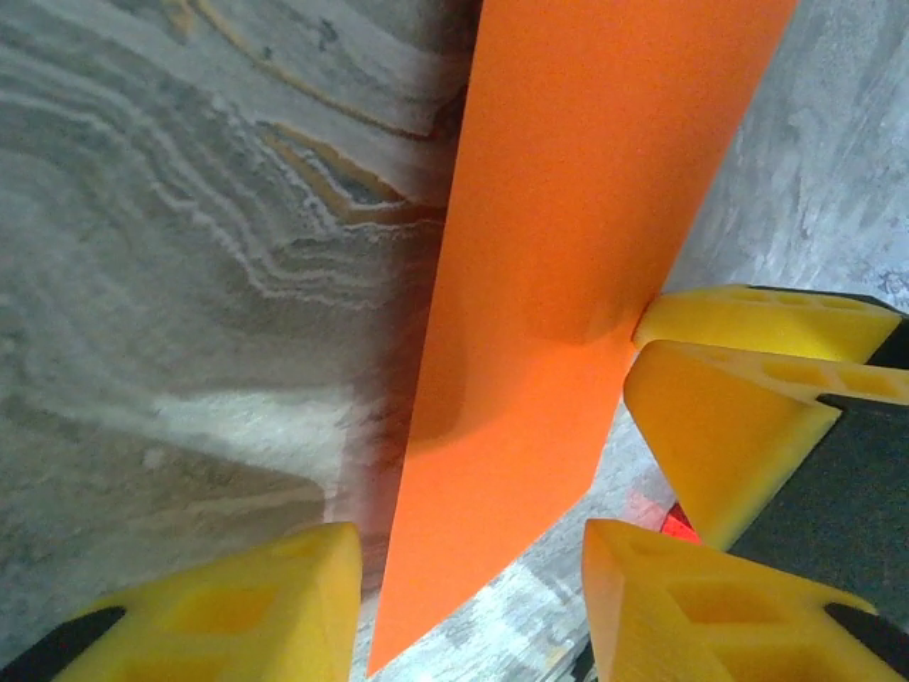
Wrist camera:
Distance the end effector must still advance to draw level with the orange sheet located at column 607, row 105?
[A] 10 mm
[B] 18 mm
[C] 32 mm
C
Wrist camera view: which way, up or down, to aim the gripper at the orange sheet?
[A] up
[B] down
A
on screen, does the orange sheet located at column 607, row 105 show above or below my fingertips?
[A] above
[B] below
A
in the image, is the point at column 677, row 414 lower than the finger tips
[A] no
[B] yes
A
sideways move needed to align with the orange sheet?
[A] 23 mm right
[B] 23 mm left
A
